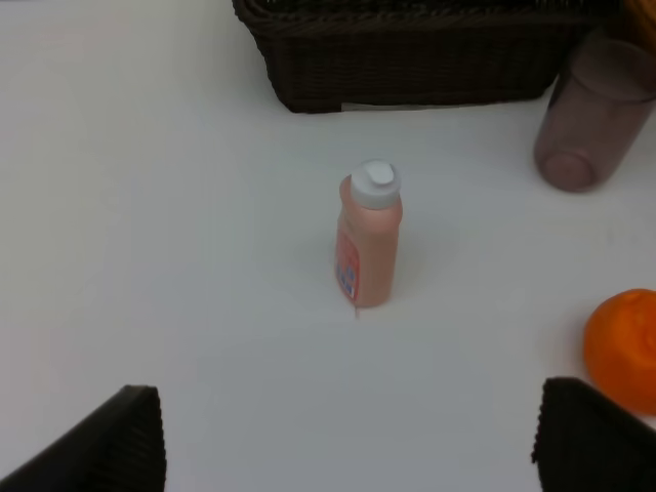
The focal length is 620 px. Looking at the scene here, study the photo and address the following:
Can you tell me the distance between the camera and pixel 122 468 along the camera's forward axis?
97 mm

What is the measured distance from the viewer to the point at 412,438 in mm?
372

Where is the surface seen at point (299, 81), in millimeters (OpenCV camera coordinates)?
(-21, -129, 496)

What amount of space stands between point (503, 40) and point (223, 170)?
236mm

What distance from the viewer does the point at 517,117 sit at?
52.7 centimetres

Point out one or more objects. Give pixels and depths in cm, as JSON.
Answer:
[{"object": "dark basket", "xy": [410, 62], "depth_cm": 48.7}, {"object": "pink bottle", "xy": [369, 247], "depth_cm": 36.6}, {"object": "orange", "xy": [624, 350], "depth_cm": 34.6}, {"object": "cup", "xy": [589, 123], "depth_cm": 42.4}]

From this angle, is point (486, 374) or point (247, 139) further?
point (247, 139)

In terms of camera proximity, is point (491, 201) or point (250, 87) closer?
point (491, 201)

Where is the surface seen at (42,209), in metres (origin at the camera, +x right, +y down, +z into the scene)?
(-0.211, -0.026, 0.468)

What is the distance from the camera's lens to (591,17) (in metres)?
0.444

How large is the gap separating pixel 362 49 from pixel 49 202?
0.261 m

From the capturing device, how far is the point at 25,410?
1.246 feet

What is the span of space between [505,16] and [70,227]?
34.9cm

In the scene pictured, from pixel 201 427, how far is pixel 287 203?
0.582 ft

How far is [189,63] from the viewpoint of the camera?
0.563m

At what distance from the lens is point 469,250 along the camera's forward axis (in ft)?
1.477

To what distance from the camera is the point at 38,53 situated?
0.569 m
